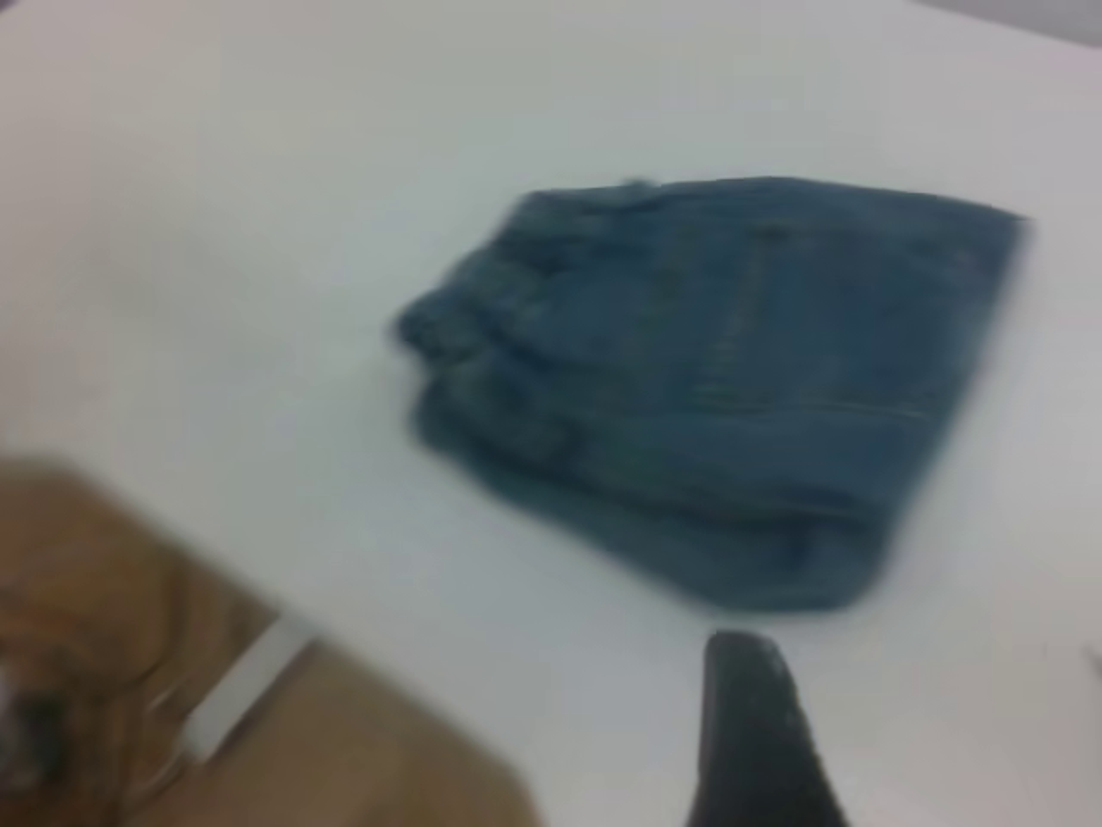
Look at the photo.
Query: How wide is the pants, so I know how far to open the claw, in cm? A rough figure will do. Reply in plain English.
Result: Looks like 26 centimetres.
